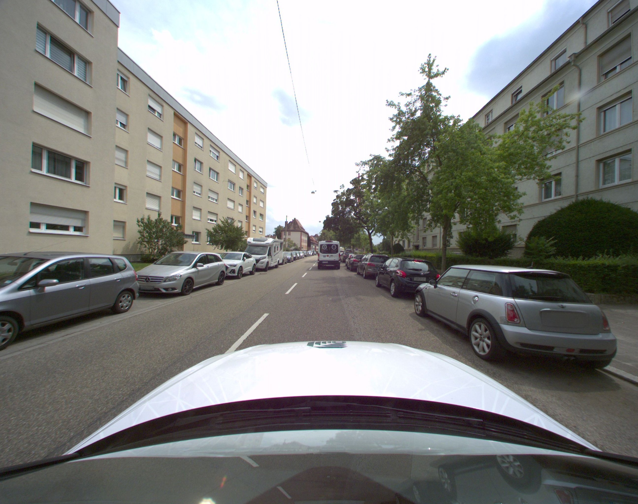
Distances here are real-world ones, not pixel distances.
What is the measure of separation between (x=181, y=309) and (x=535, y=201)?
23281 millimetres

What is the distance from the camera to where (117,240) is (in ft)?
58.6

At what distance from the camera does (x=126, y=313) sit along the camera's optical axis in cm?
613

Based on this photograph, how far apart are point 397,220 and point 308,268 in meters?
9.94

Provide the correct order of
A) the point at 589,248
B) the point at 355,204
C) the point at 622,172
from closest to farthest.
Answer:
the point at 589,248, the point at 622,172, the point at 355,204

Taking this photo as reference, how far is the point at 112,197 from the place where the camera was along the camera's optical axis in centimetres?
1480

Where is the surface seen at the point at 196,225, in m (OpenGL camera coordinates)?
(-14.66, 2.92, -27.62)

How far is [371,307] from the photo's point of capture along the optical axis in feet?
21.8

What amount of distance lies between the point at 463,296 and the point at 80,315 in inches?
307

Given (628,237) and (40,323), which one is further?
(628,237)

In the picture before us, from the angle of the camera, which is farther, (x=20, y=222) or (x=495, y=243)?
(x=495, y=243)

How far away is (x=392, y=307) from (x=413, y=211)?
9294 millimetres

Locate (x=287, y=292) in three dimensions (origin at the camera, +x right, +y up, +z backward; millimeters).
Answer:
(-1391, -1582, -9209)

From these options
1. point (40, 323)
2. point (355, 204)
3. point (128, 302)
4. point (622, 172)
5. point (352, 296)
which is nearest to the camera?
point (40, 323)

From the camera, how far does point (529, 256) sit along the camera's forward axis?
10.9m

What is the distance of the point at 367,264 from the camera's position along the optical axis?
568 inches

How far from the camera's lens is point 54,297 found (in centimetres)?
451

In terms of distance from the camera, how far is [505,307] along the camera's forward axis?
3387 millimetres

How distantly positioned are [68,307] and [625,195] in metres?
22.5

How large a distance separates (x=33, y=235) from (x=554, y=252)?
74.8 ft

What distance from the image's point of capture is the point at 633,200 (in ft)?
39.5

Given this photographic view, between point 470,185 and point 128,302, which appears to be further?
point 470,185

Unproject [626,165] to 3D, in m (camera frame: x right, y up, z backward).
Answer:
(16.39, 4.57, -12.91)
